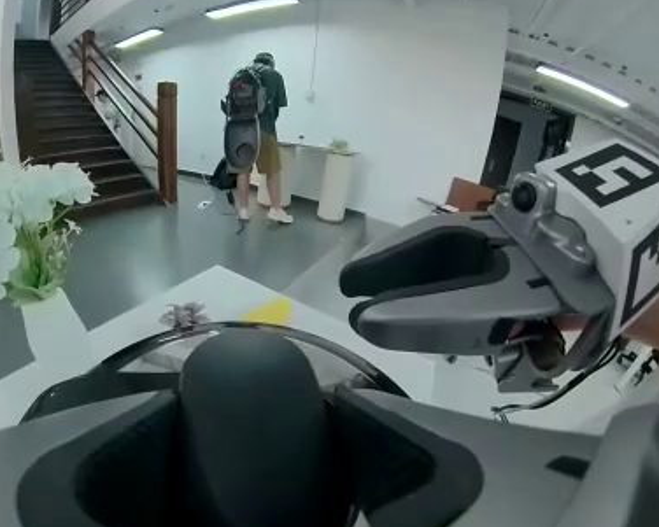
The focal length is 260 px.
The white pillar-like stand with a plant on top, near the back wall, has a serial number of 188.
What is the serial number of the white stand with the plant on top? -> The white stand's serial number is 188.
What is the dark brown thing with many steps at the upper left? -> A staircase.
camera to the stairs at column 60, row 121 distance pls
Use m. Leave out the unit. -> 1.83
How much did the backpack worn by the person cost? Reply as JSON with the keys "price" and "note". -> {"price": null, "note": "The photo does not show what the backpack cost."}
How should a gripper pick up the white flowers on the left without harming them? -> Grip the stems lightly below the blooms and lift slowly so the petals aren't crushed.
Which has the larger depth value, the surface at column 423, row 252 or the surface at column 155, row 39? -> surface at column 155, row 39
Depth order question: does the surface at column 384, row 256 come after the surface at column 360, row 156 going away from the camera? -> No.
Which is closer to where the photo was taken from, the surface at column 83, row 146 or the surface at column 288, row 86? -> surface at column 83, row 146
